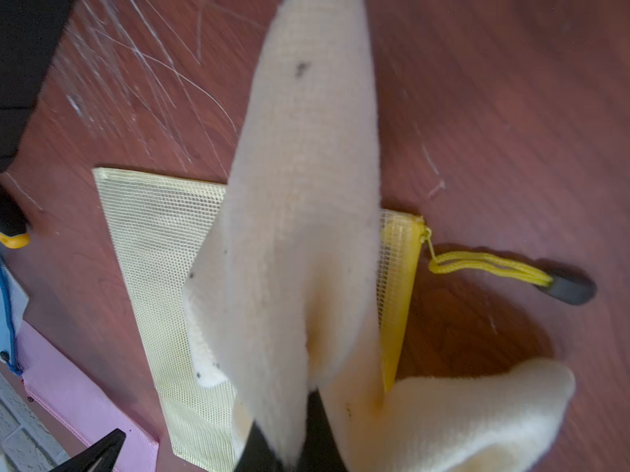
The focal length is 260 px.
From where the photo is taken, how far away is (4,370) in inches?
21.05

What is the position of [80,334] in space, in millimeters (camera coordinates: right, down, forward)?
(-301, 119, 319)

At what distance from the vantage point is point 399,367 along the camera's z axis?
0.164 metres

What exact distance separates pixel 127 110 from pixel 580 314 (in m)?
0.259

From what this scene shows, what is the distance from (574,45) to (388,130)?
2.36 inches

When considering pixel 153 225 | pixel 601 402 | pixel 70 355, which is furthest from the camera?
pixel 70 355

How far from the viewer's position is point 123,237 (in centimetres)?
21.3

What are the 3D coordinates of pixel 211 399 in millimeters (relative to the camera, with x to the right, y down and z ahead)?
(-105, 154, 262)

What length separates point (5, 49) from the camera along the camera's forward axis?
141mm

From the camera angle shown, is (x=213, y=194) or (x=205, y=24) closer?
(x=205, y=24)

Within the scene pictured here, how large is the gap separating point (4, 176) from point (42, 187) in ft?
0.211

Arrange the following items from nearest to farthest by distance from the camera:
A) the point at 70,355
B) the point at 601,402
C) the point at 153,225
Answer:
1. the point at 601,402
2. the point at 153,225
3. the point at 70,355

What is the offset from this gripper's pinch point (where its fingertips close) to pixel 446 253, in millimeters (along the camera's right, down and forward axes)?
(63, -42, 34)

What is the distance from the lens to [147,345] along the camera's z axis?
265 mm

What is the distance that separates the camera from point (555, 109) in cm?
9.7

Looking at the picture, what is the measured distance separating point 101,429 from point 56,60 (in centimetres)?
51.7

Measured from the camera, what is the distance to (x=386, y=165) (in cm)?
12.5

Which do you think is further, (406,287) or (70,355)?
(70,355)

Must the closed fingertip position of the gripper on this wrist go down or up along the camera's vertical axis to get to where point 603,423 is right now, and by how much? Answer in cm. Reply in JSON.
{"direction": "down", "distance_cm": 2.9}

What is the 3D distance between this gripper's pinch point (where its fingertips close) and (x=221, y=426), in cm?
24.5

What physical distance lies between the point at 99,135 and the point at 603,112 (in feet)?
0.874

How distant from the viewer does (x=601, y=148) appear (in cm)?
9.6

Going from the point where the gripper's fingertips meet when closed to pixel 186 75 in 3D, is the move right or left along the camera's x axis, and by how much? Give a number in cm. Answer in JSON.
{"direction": "left", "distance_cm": 7.0}

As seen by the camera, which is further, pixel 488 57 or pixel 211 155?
pixel 211 155

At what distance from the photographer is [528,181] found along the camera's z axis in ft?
0.351

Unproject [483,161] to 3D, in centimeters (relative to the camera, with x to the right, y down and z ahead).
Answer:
(6.7, -2.8, 11.1)

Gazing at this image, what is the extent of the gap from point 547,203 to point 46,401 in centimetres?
77.6
